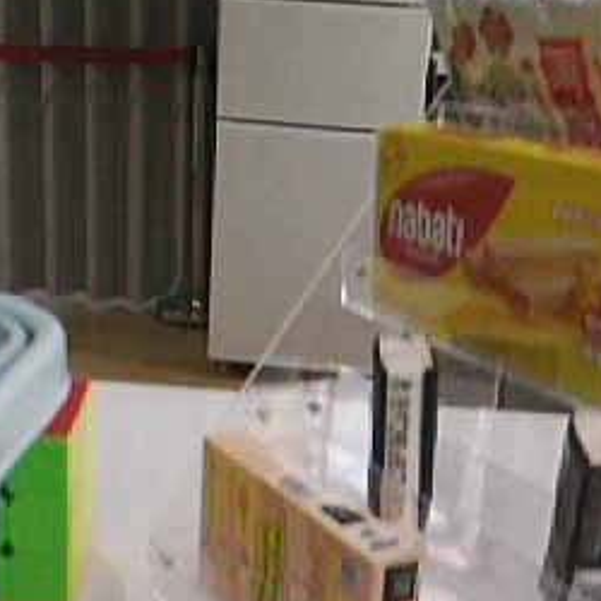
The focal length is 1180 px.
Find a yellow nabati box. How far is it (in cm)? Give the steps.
Location: (575, 263)
Endpoints: (534, 374), (568, 148)
Span in pixels = √((568 - 534)² + (374 - 148)²) = 229 px
Actual span ≈ 9.4 cm
Depth = focal length · actual span / span in pixels = 1180 · 9.4 / 229 = 48.4 cm
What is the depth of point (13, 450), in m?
0.321
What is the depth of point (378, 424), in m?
0.507
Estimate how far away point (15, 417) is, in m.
0.322
